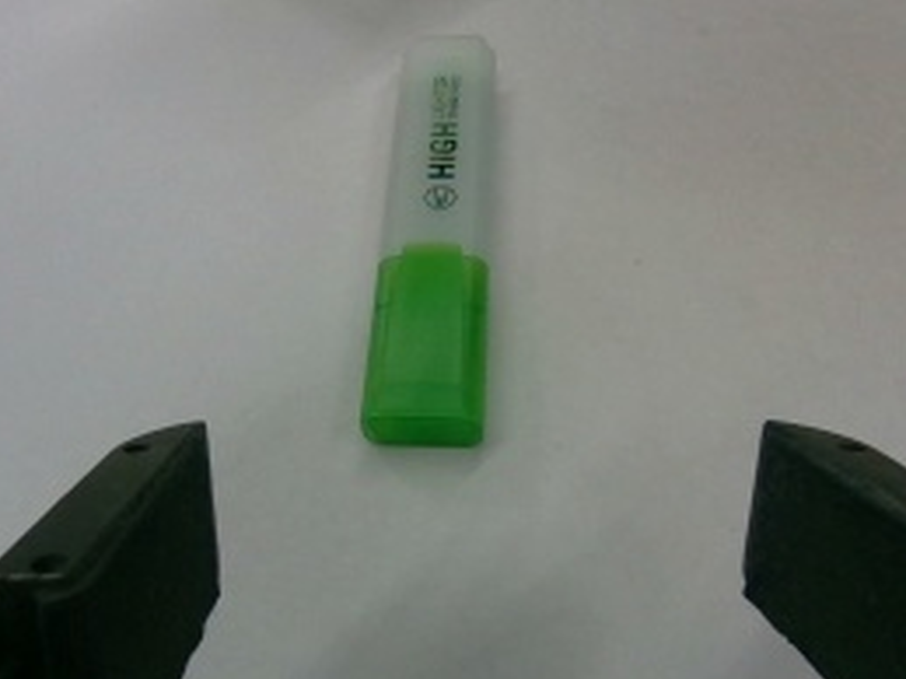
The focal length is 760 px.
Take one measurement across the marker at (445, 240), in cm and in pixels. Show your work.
Actual size ~ 2.3 cm
Edge pixels: (384, 239), (482, 242)
Apparent size = sqrt((482 - 384)**2 + (242 - 239)**2) = 98 px
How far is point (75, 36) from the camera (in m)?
0.248
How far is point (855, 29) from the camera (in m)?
0.226
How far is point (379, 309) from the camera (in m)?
0.167
